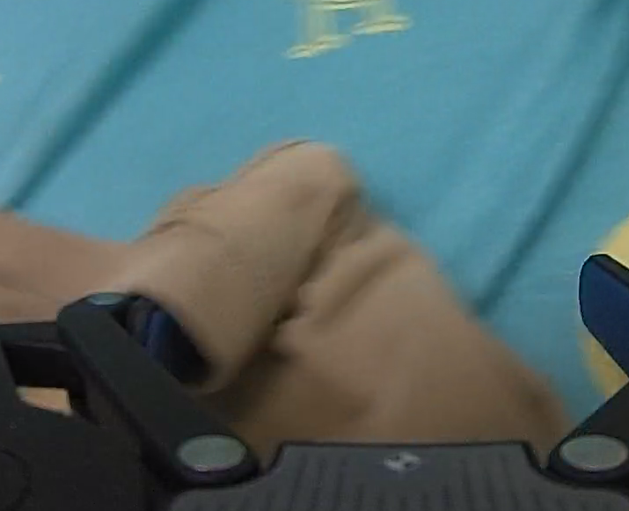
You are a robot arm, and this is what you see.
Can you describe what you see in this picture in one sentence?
A black gripper with blue pads is at a crumpled tan cloth lying on blue fabric that has yellow designs.
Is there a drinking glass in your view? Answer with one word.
No
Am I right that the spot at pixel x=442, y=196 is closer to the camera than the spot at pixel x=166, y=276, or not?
no
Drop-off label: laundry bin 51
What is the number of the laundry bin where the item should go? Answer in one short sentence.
The item should go in laundry bin 51.
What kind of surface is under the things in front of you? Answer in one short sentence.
It is a blue fabric surface with some yellow markings.
